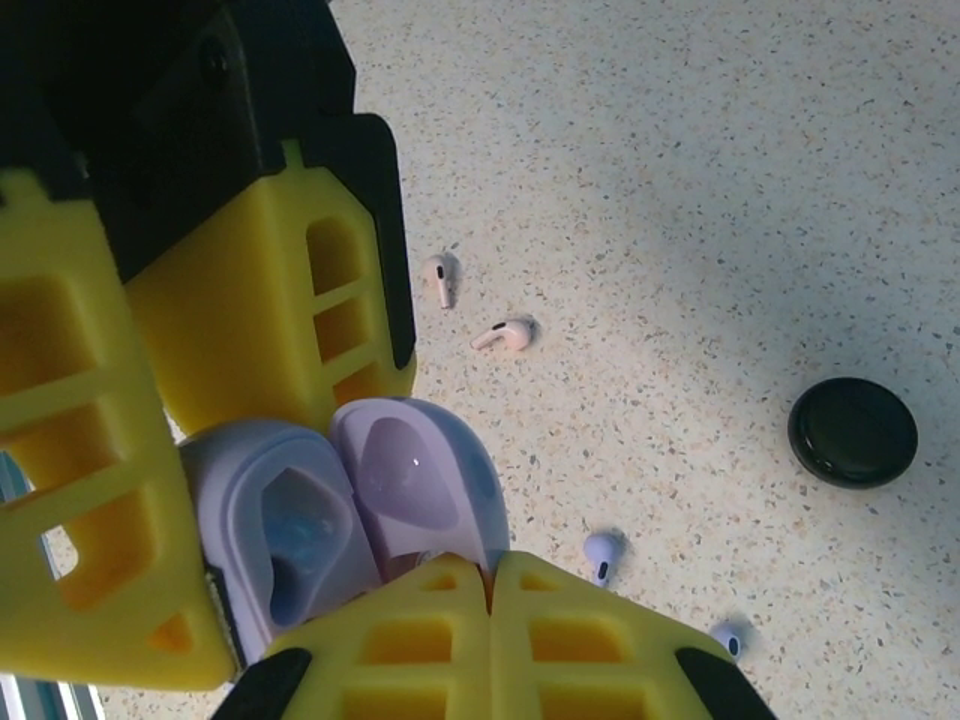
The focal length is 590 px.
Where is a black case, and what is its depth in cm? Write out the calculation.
Position in the image: (854, 432)
Edges: (852, 378), (852, 488)
Size in pixels = 488 - 378 = 110 px
Actual size: about 4.8 cm
Distance = focal length * actual size / size in pixels = 590 * 4.8 / 110 = 25.7 cm
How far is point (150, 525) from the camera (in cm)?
6.4
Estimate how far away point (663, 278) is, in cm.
31.3
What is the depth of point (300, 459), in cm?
7.6
